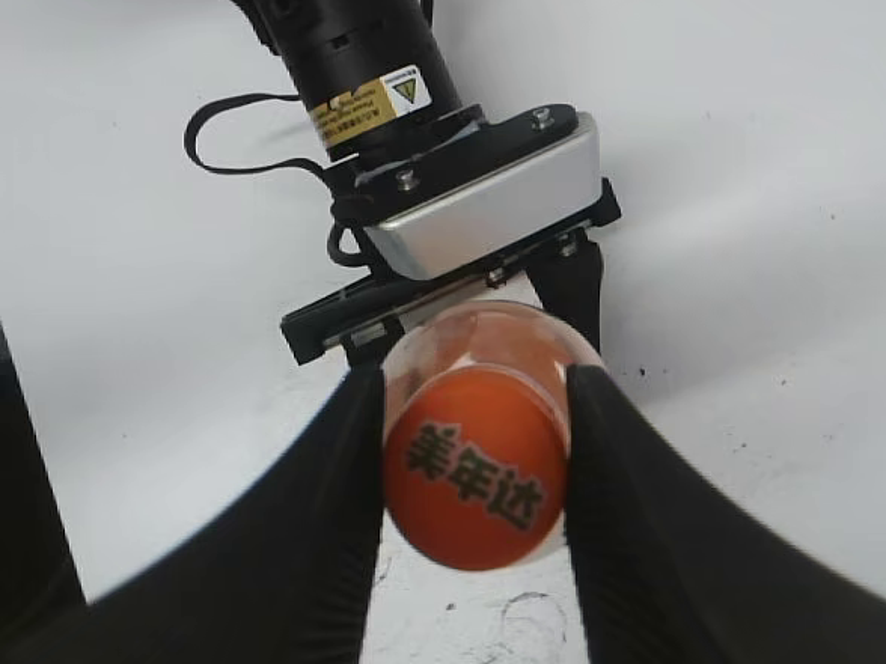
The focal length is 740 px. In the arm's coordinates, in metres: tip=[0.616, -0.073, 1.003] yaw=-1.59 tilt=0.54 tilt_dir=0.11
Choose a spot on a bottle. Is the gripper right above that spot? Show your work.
Bottle: at (476, 408)
Going straight down, the gripper lands at: (478, 429)
Gap right in the picture: about 0.001 m
Gap up in the picture: about 0.004 m
Picture right, in the arm's axes = (cos(yaw), sin(yaw)) = (cos(-1.59), sin(-1.59)) = (-0.019, -1.000)
Picture up, in the arm's axes = (-sin(yaw), cos(yaw)) = (1.000, -0.019)
Move = gap right * picture right + gap up * picture up = 0.001 * (-0.019, -1.000) + 0.004 * (1.000, -0.019) = (0.004, -0.001) m
Goal = tip + move = (0.616, -0.073) + (0.004, -0.001) = (0.620, -0.074) m
Length of the move = sqrt(0.004^2 + (-0.001)^2) = 0.004 m
Lined up (within 0.02 m)? 0.004 < 0.02, so yes
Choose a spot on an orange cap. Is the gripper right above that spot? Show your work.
Orange cap: at (473, 461)
Going straight down, the gripper lands at: (478, 429)
Gap right in the picture: about 0.000 m
Gap up in the picture: about -0.003 m
Picture right, in the arm's axes = (cos(yaw), sin(yaw)) = (cos(-1.59), sin(-1.59)) = (-0.019, -1.000)
Picture up, in the arm's axes = (-sin(yaw), cos(yaw)) = (1.000, -0.019)
Move = gap right * picture right + gap up * picture up = 0.000 * (-0.019, -1.000) + (-0.003) * (1.000, -0.019) = (-0.003, 0.000) m
Goal = tip + move = (0.616, -0.073) + (-0.003, 0.000) = (0.613, -0.073) m
Length of the move = sqrt((-0.003)^2 + 0.000^2) = 0.003 m
Lined up (within 0.02 m)? 0.003 < 0.02, so yes
